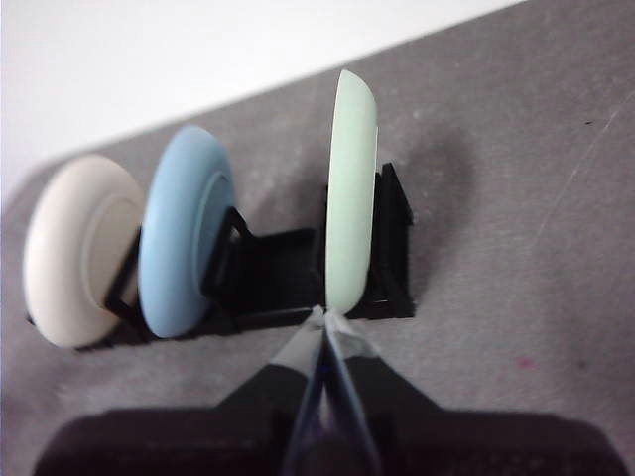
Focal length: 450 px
- Figure out whether the light blue plate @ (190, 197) lies left or right of the hand.
- Left for the light blue plate.
